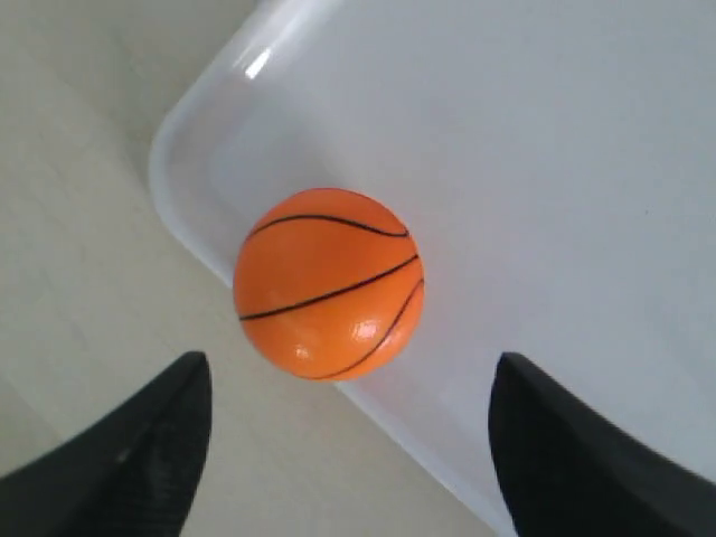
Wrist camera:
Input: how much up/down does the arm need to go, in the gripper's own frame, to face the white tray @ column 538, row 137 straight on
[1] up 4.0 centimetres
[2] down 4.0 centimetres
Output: [1] up 4.0 centimetres
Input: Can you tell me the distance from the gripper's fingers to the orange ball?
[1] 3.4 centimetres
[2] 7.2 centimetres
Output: [1] 3.4 centimetres
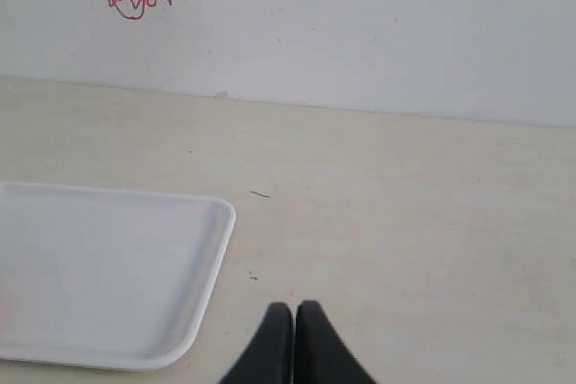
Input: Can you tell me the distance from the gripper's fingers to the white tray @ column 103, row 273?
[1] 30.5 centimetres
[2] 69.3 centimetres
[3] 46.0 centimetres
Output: [1] 30.5 centimetres
